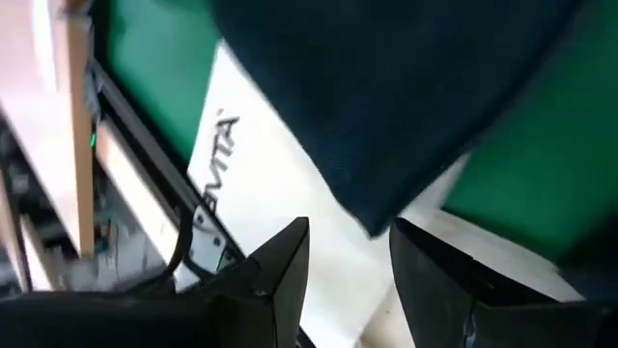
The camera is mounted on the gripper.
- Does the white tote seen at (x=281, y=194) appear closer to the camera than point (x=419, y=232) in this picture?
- no
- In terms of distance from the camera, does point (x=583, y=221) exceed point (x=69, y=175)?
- no
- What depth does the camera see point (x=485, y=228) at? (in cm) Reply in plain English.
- Approximately 16.1 cm.
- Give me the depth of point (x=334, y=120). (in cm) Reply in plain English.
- About 18.1 cm.
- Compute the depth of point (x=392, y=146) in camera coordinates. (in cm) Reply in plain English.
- 16.4 cm or so.
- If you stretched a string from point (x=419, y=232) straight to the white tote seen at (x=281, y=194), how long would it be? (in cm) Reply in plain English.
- About 16.0 cm, straight-line.
